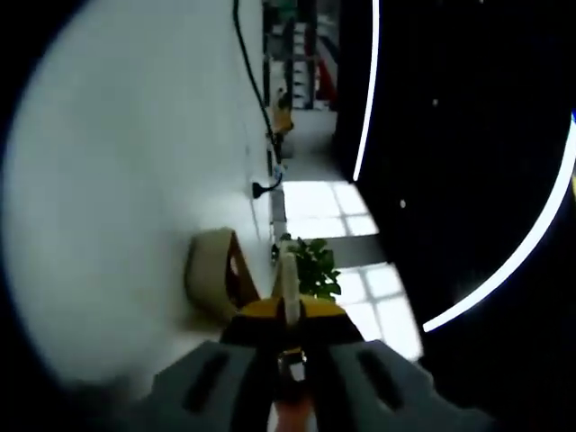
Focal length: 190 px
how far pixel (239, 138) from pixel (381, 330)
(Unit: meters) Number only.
2.821
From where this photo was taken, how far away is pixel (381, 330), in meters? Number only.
2.078
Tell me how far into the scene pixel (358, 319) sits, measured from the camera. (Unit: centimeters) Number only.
222.4
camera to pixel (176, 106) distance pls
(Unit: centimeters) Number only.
12.8
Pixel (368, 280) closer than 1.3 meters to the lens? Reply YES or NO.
NO.
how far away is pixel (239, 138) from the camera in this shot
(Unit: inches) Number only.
16.3
